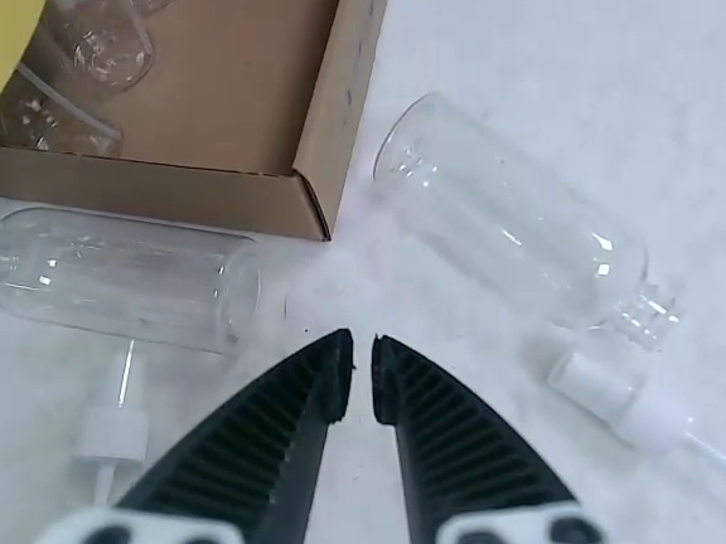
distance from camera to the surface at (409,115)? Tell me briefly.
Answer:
Relative to the camera, the surface at (409,115) sits at a depth of 24.1cm.
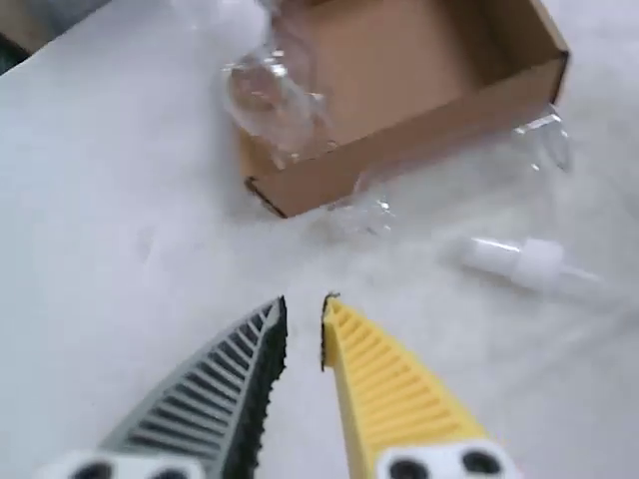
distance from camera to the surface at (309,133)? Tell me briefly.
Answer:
Relative to the camera, the surface at (309,133) sits at a depth of 28.7cm.
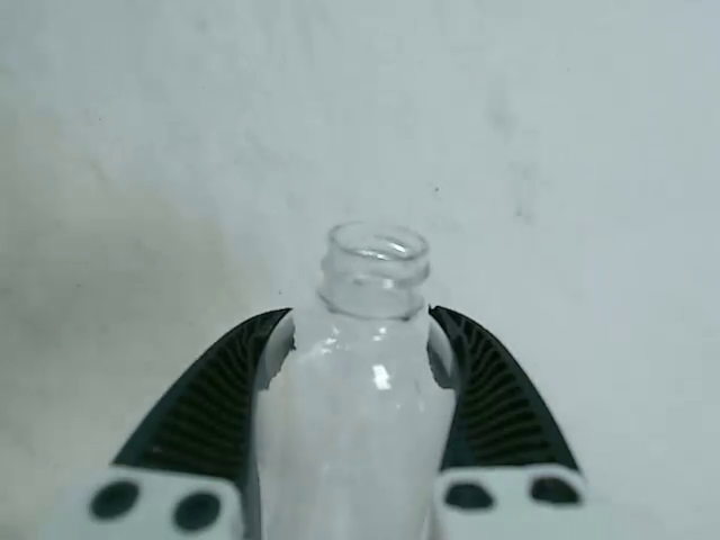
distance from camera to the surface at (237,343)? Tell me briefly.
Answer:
Relative to the camera, the surface at (237,343) sits at a depth of 11.5cm.
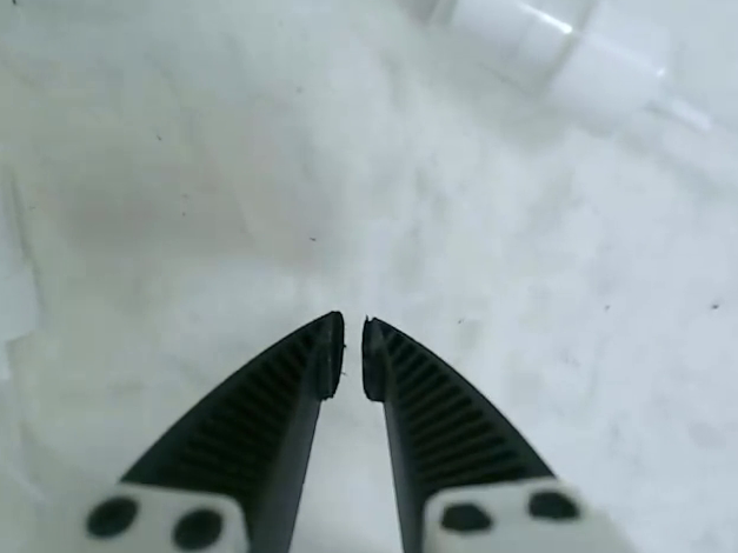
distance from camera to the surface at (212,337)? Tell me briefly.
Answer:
Relative to the camera, the surface at (212,337) sits at a depth of 16.3cm.
